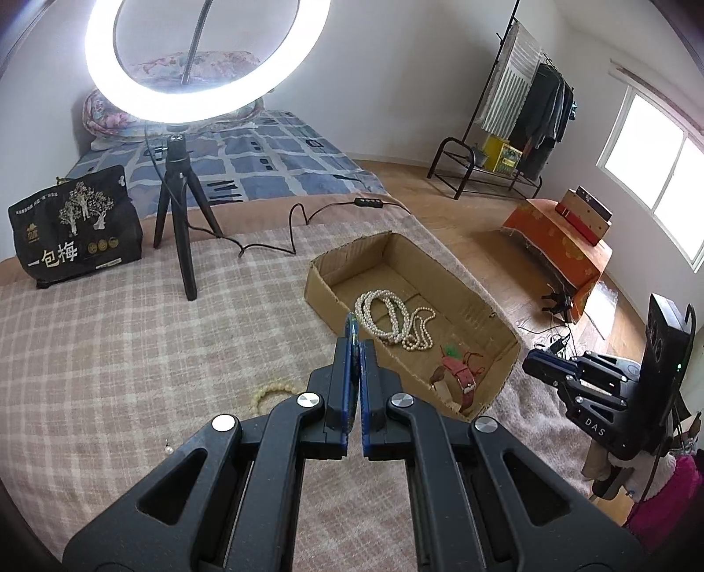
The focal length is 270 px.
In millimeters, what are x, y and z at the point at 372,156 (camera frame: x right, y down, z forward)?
(147, -887, 1863)

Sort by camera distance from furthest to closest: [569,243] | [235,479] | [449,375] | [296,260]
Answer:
1. [569,243]
2. [296,260]
3. [449,375]
4. [235,479]

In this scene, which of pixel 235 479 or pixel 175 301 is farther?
pixel 175 301

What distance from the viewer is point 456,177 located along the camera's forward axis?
2.15 m

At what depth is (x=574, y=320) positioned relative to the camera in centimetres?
110.9

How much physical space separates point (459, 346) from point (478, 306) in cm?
6.4

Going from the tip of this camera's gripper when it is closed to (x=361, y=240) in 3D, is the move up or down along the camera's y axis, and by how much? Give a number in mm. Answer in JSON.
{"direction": "up", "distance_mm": 86}

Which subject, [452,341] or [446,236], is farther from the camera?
[446,236]

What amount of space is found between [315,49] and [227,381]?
1624mm

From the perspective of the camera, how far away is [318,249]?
1.431 feet

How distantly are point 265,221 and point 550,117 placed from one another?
227.1cm

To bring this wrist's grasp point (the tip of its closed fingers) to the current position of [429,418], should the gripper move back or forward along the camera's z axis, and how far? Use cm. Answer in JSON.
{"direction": "back", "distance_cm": 6.7}

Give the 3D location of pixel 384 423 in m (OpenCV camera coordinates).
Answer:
(0.009, 0.040, 0.067)

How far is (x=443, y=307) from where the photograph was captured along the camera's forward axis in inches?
15.47

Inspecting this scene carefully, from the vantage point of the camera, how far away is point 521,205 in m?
1.42

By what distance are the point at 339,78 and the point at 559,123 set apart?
71.39 inches

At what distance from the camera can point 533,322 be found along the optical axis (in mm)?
998

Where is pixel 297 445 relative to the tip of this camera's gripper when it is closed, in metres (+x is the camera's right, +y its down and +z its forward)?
(-0.013, 0.007, -0.074)

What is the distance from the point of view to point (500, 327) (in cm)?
33.4

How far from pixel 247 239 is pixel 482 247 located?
4.179 feet

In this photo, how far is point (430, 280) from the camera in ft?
1.30

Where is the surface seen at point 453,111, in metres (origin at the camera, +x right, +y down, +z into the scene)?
(0.823, -1.353, 1.814)

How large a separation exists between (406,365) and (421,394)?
0.07 metres

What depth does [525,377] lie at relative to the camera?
1.124 ft

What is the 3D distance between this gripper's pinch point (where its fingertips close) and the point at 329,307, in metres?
0.18

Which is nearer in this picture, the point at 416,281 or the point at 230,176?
the point at 416,281

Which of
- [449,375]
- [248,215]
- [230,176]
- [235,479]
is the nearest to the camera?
[235,479]
